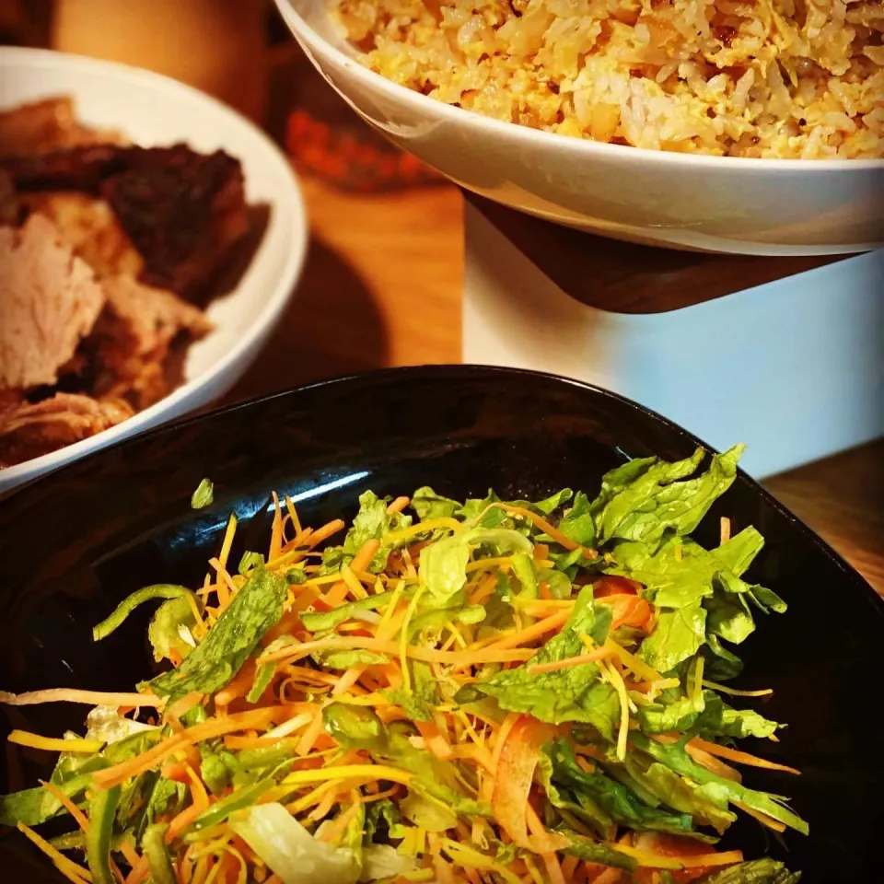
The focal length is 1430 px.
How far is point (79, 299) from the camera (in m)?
0.492
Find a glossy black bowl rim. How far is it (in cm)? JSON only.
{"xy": [458, 369], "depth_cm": 41.8}
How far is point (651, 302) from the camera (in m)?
0.403
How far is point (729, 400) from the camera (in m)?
0.437
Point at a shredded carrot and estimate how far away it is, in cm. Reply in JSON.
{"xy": [184, 741], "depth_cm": 33.1}
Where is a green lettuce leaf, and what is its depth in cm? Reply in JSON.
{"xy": [726, 785], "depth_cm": 33.2}
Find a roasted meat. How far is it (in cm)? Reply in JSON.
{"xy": [157, 205], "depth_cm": 53.1}
